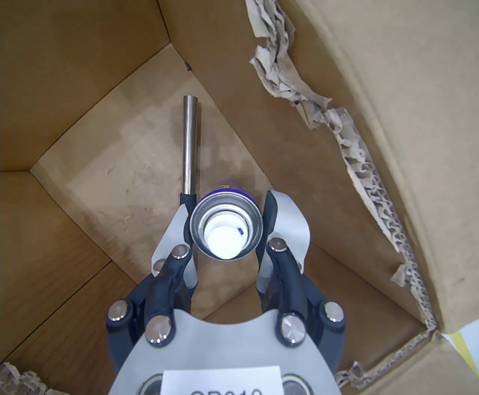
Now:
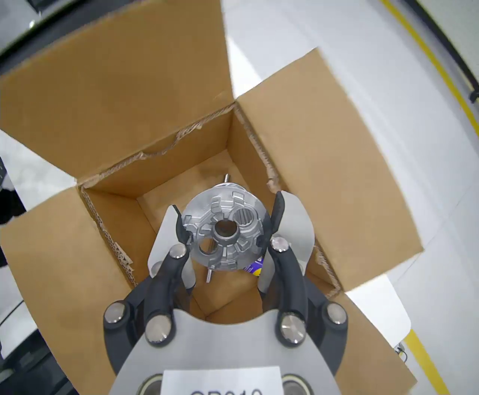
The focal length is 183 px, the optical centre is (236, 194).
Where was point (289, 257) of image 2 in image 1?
on the gripper
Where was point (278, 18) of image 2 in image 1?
out of view
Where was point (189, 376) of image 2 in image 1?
on the gripper
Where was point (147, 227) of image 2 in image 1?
[53, 222]
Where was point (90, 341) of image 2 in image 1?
out of view
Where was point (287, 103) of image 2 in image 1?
out of view
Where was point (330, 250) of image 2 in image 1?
[432, 267]
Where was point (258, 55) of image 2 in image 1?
out of view
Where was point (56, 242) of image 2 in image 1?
out of view
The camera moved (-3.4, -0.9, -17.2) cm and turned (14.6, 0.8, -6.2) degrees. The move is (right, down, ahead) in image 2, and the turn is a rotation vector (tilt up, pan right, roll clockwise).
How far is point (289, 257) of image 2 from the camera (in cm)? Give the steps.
In image 1: it moves with the camera, so can't triangulate
Depth by eye ≈ 7.8 cm
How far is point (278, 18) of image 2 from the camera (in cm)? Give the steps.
In image 1: out of view, so can't triangulate
Depth by eye ≈ 101.9 cm
